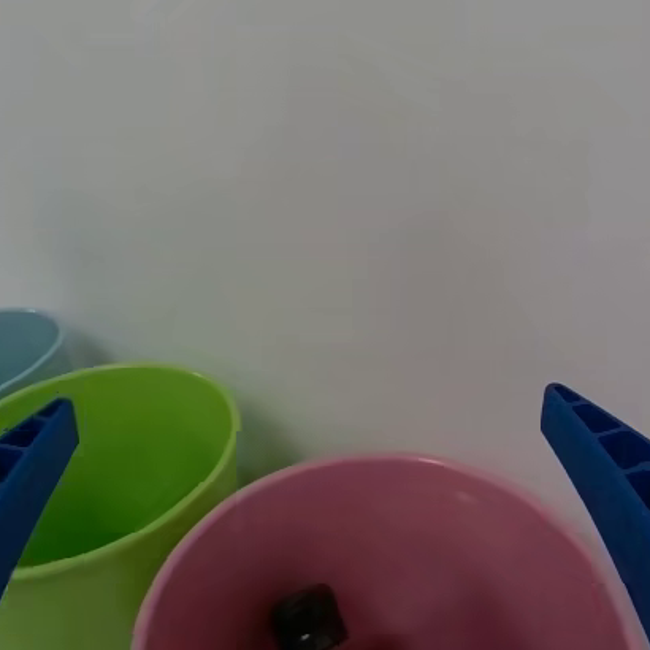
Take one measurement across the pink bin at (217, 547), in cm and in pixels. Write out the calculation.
Real size ≈ 16.1 cm
Opposite edges: (148, 596), (611, 596)
Size in the image = 611 - 148 = 463 px
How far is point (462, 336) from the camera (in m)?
0.284
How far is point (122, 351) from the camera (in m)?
0.468
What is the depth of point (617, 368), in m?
0.246
